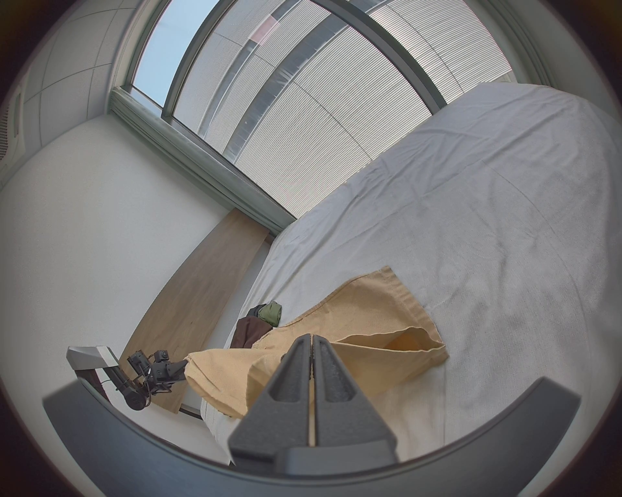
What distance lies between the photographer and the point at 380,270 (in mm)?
367

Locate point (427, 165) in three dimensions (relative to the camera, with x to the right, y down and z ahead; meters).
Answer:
(0.400, -0.286, 0.465)

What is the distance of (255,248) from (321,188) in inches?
28.66

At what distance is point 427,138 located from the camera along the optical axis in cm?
56.7

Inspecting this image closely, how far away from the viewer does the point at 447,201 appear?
0.325m

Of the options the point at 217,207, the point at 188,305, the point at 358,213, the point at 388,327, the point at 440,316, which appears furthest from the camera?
the point at 217,207

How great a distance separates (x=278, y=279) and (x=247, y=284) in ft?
1.479

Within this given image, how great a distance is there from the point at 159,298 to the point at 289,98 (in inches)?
59.52

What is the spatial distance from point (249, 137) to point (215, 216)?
28.37 inches

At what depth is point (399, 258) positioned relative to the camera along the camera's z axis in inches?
13.93

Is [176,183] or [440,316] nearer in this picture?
[440,316]

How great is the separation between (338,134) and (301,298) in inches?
42.54

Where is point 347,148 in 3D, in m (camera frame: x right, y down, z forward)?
(0.262, -0.707, 1.063)

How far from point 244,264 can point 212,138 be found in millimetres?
1158

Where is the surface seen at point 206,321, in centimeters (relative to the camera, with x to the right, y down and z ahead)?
(-62.4, 43.8, 86.4)

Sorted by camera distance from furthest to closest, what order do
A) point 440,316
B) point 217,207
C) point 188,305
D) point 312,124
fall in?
point 217,207 > point 312,124 > point 188,305 > point 440,316

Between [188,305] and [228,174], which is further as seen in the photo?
[228,174]

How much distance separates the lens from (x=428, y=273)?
27.3 centimetres

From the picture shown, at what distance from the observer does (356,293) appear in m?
0.369

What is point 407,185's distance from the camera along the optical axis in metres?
0.493

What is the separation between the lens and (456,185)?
32.1cm

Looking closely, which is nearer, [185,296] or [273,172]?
[185,296]

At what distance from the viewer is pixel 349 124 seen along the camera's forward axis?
953 mm
